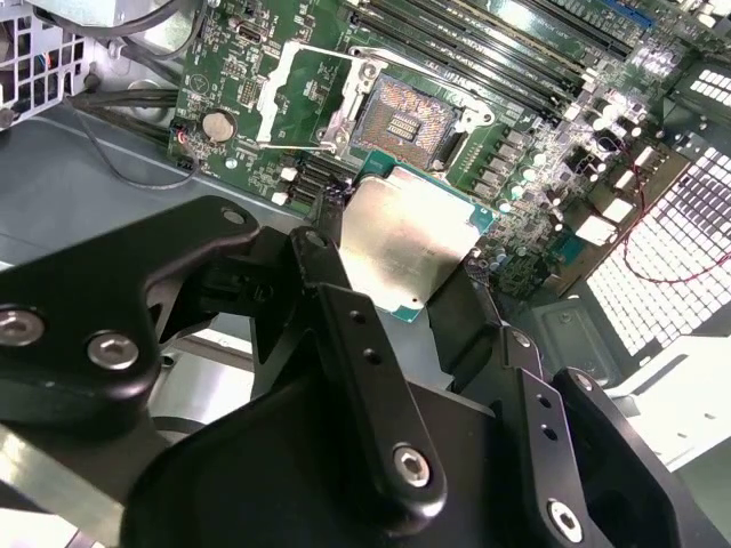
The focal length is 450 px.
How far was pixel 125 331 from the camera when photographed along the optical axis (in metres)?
0.066

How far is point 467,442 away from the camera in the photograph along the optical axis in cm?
8.1

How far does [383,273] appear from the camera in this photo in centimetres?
15.0

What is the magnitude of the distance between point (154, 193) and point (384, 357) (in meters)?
0.256

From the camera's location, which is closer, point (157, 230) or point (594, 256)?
point (157, 230)

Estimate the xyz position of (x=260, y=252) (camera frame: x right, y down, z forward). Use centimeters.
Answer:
(-2.5, -0.5, 10.8)

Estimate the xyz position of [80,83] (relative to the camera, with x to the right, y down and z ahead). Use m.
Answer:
(-0.187, -0.124, 0.294)

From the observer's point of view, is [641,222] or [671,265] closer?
[671,265]

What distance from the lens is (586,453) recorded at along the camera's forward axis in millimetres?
103

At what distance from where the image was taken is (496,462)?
0.080 meters

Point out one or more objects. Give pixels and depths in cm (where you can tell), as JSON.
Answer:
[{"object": "thin wire lever", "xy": [299, 147]}, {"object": "cpu cover", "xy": [288, 94], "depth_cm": 29.1}]

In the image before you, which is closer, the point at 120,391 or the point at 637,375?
the point at 120,391

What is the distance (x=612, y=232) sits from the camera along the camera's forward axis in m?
0.308

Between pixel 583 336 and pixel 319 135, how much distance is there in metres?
0.219

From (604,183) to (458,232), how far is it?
22.3cm

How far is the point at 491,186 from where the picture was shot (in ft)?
1.058

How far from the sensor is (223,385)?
41.0 centimetres

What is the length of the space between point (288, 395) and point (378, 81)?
248 millimetres
